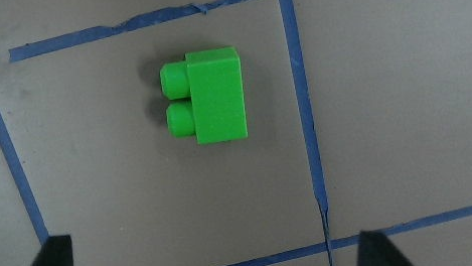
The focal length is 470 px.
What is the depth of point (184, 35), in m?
0.353
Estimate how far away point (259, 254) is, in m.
0.418
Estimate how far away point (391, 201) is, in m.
0.407
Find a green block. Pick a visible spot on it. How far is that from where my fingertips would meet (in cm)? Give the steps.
Where the fingertips would meet: pixel (212, 244), depth: about 16.0 cm
Green block: pixel (206, 81), depth: about 33.0 cm
Forward = object depth - fingertip depth = 33.0 - 16.0 = 17.0 cm
Right of the fingertips: about 0.8 cm
Down from the fingertips: about -5.4 cm
Distance = sqrt(forward^2 + right^2 + down^2) = sqrt(17.0^2 + 0.8^2 + (-5.4)^2) = 17.9 cm
